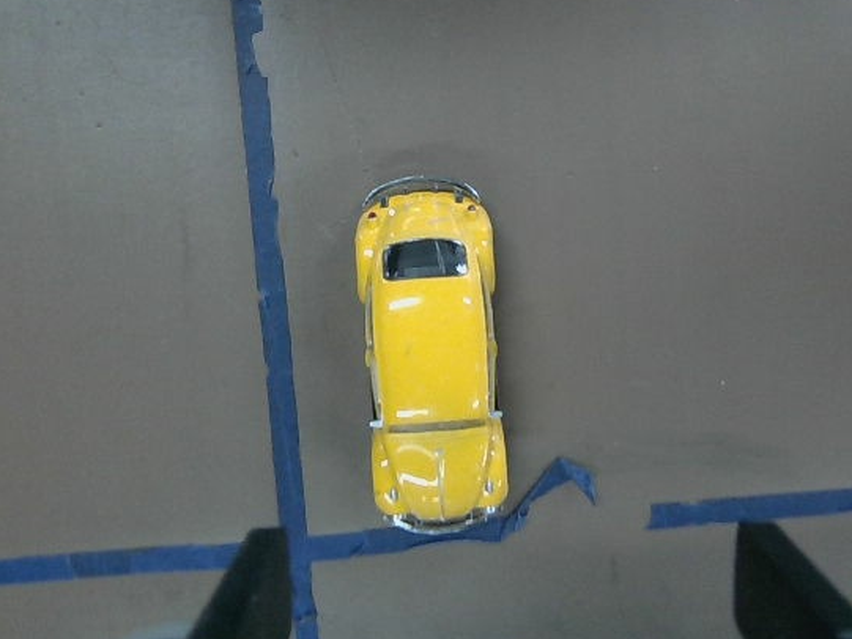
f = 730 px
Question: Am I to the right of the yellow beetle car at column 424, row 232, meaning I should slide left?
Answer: Yes

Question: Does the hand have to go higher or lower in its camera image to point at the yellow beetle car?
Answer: Up

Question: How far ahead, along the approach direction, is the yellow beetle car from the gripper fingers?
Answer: 8.7 cm

